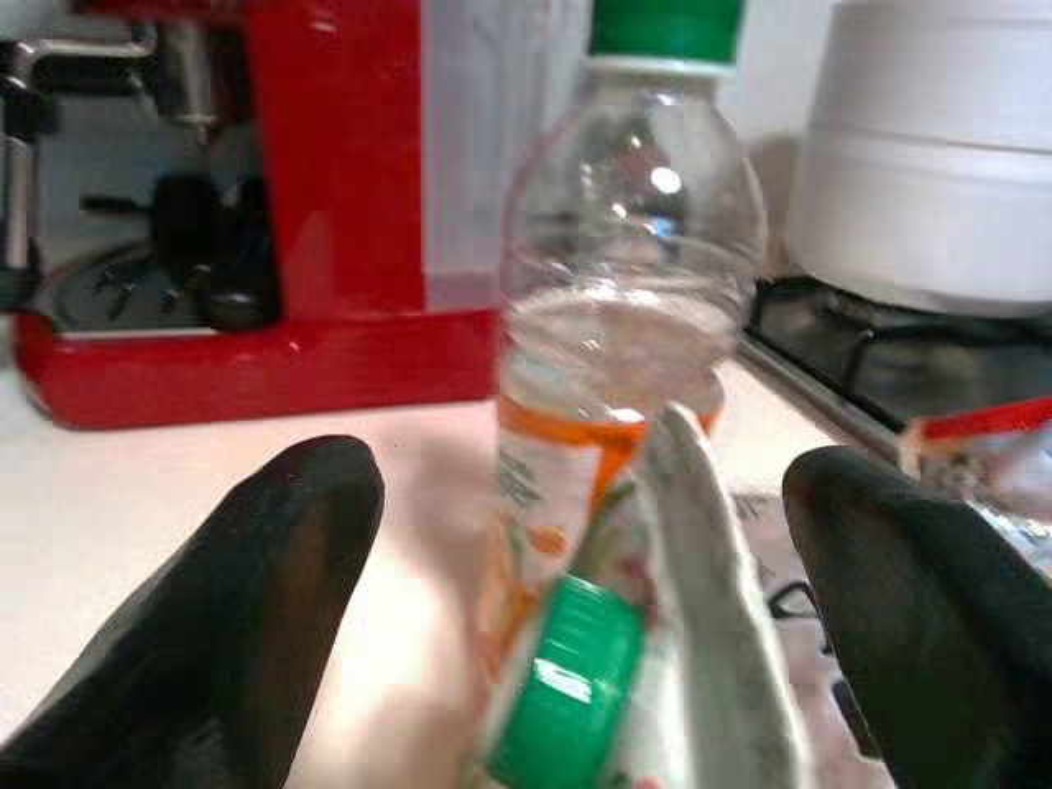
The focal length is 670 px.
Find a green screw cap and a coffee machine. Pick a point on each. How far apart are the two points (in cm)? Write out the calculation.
Green screw cap: pixel (561, 730), depth ≈ 8.2 cm
Coffee machine: pixel (176, 327), depth ≈ 30.4 cm
Gap in the image plane ≈ 18.0 cm
Depth gap = 30.4 − 8.2 = 22.2 cm
Distance = √(gap in the image plane² + depth gap²) = √(18.0² + 22.2²) = 28.6 cm
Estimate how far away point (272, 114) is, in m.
0.26
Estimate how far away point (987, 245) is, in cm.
36.1
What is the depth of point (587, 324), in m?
0.14
